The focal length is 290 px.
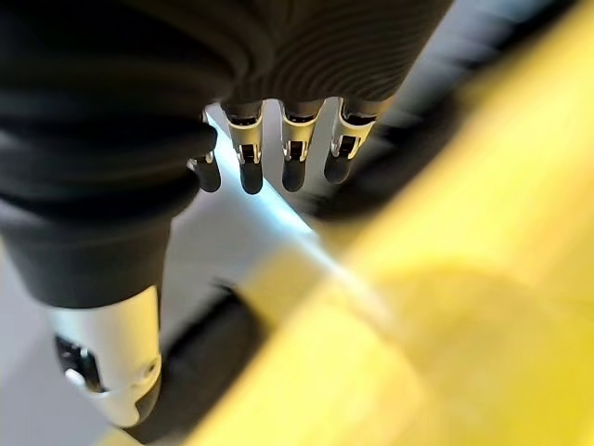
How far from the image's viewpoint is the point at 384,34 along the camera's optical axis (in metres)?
0.073

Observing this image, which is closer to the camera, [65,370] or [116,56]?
[116,56]

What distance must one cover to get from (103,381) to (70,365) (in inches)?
0.65

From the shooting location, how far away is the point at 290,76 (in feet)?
0.255

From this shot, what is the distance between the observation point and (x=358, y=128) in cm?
13.6

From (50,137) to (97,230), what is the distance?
1.9 centimetres

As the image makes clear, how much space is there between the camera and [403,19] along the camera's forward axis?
0.232 feet

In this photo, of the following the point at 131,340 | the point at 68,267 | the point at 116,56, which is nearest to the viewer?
the point at 116,56

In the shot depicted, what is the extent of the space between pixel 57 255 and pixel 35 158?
2.7cm

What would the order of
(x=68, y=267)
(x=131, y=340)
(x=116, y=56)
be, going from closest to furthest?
(x=116, y=56) → (x=68, y=267) → (x=131, y=340)

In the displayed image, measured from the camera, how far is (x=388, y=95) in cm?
9.5

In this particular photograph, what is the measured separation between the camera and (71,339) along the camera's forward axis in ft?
0.364

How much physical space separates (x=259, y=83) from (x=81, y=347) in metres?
0.116

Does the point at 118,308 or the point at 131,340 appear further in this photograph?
the point at 131,340

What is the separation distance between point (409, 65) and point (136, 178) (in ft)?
0.258

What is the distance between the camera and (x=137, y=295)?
0.315ft

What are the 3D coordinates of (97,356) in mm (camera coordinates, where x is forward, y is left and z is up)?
(118, 74, -48)

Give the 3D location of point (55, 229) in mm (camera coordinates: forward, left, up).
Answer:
(59, 46, 1)

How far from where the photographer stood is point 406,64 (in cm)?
8.2

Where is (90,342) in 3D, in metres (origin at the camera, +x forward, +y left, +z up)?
(0.110, 0.072, -0.039)

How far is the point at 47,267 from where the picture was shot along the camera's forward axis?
0.239ft

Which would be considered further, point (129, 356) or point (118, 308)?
point (129, 356)
